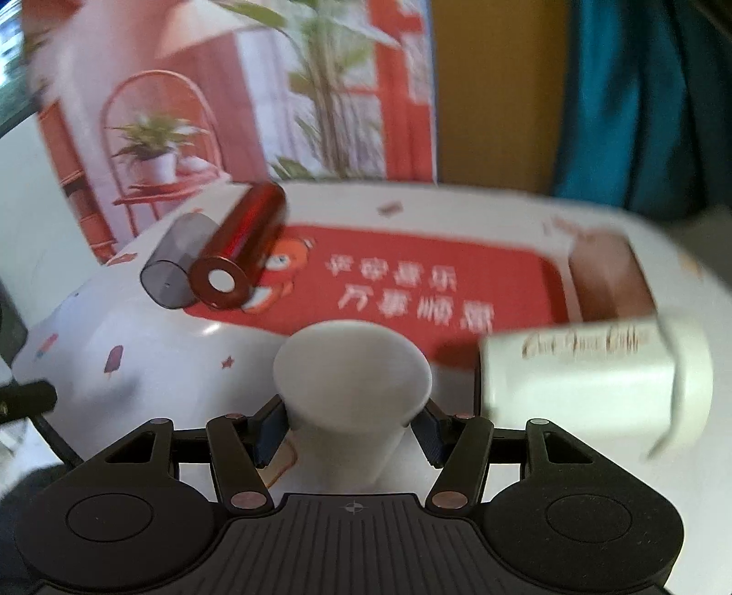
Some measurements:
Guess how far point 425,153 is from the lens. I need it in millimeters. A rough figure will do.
640
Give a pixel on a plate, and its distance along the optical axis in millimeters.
Not in view
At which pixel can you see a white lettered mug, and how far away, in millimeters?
590,380, 129 mm
